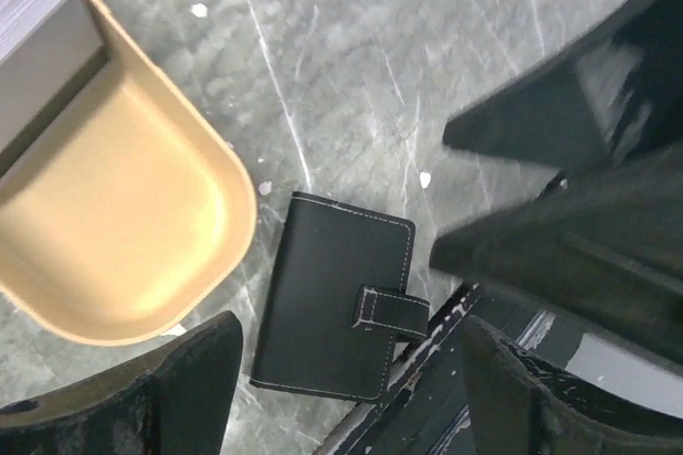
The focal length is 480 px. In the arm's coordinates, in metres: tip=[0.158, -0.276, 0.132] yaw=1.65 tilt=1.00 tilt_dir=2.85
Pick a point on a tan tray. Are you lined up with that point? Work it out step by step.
Tan tray: at (111, 234)
Where the gripper would land if lowered straight down: (243, 298)
Error right in the picture ~ -0.065 m
Error up in the picture ~ 0.031 m
Picture right, in the arm's axes = (cos(yaw), sin(yaw)) = (cos(1.65), sin(1.65)) = (-0.079, 0.997)
Picture up, in the arm's axes = (-sin(yaw), cos(yaw)) = (-0.997, -0.079)
Move = error right * picture right + error up * picture up = -0.065 * (-0.079, 0.997) + 0.031 * (-0.997, -0.079) = (-0.026, -0.067) m
Goal = tip + move = (0.158, -0.276) + (-0.026, -0.067) = (0.132, -0.343) m
Length of the move = sqrt((-0.026)**2 + (-0.067)**2) = 0.072 m
Lined up (within 0.02 m)? 0.072 >= 0.02, so no
